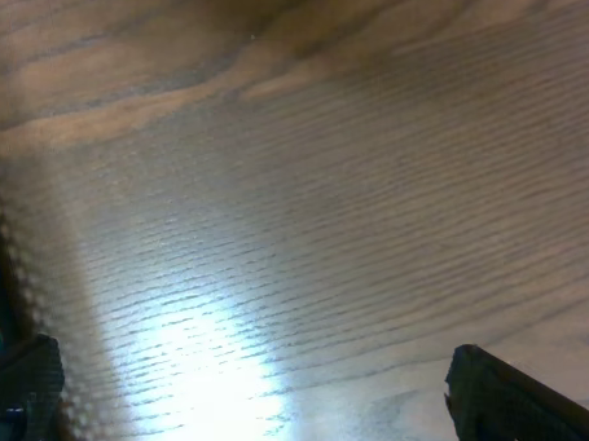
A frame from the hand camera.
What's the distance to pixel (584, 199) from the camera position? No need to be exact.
The depth is 23 centimeters.
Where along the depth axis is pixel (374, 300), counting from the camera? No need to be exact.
About 23 centimeters.
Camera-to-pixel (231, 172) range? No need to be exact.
21 centimeters or so.
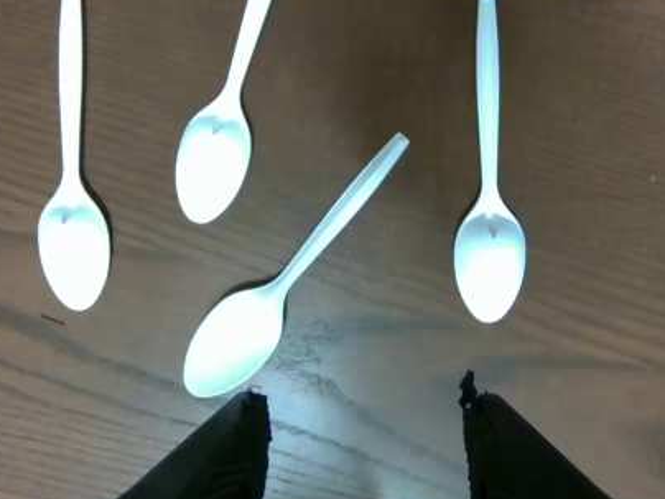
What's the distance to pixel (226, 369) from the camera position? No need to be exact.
The depth is 29 centimeters.
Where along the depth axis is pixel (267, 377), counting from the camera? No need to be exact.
About 29 centimeters.
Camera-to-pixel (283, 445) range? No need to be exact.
29 centimeters or so.
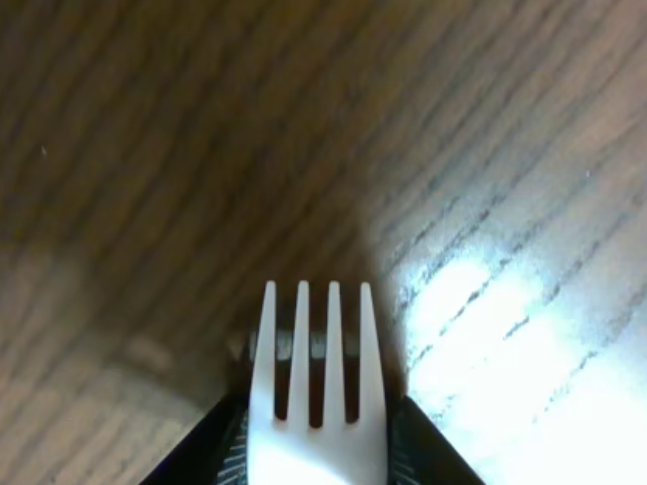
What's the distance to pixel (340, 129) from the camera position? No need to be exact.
The depth is 7 centimeters.
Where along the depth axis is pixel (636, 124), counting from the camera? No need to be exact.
About 7 centimeters.
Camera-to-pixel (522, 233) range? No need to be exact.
8 centimeters or so.
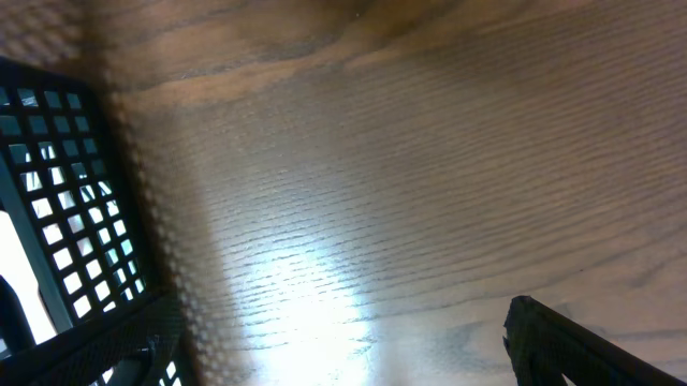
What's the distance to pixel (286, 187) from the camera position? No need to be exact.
The depth is 22 centimeters.
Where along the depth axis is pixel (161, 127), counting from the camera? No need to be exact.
About 21 centimeters.
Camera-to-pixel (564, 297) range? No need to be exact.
23 centimeters or so.
